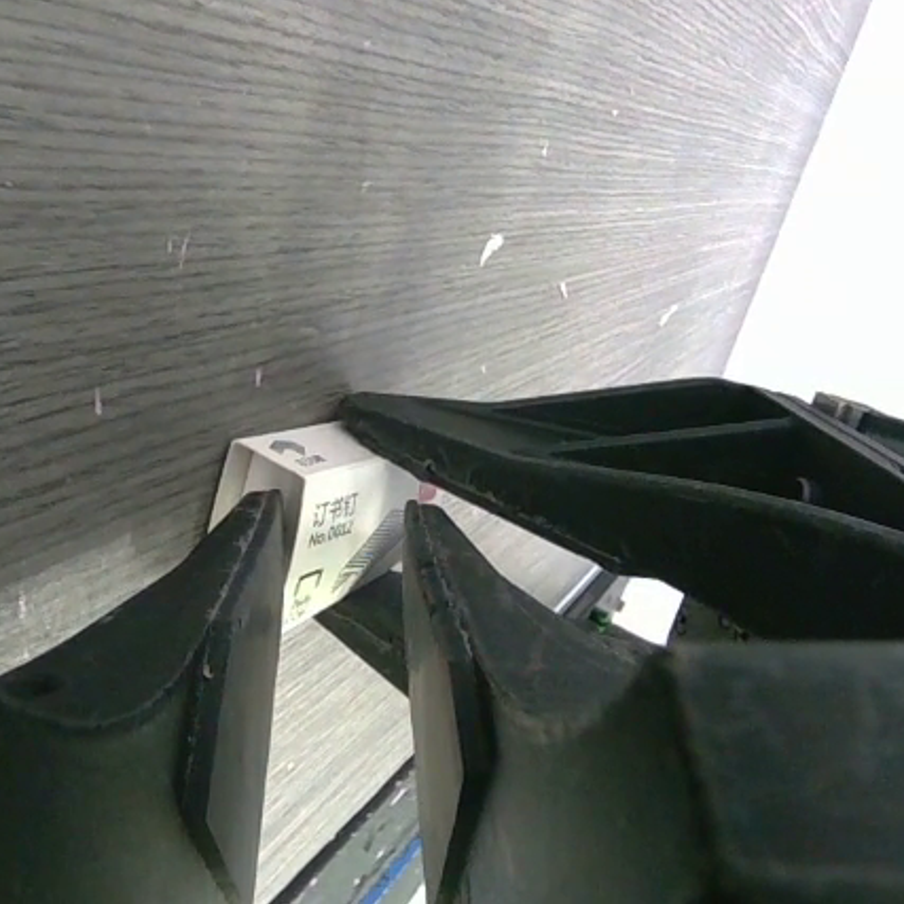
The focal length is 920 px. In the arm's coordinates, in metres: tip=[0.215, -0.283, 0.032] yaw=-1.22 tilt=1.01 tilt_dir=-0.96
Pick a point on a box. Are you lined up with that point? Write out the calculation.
Box: pixel (346, 490)
Where the gripper would land if lowered vertically: (316, 506)
Offset right in the picture ≈ 0.008 m
Offset up in the picture ≈ -0.003 m
Picture right, in the arm's axes = (cos(yaw), sin(yaw)) = (cos(-1.22), sin(-1.22)) = (0.344, -0.939)
Picture up, in the arm's axes = (-sin(yaw), cos(yaw)) = (0.939, 0.344)
Move = offset right * picture right + offset up * picture up = 0.008 * (0.344, -0.939) + (-0.003) * (0.939, 0.344) = (0.000, -0.009) m
Target = tip + move = (0.215, -0.283) + (0.000, -0.009) = (0.215, -0.292) m
Length of the move = sqrt(0.000^2 + (-0.009)^2) = 0.009 m
Lined up (within 0.02 m)? 0.009 < 0.02, so yes
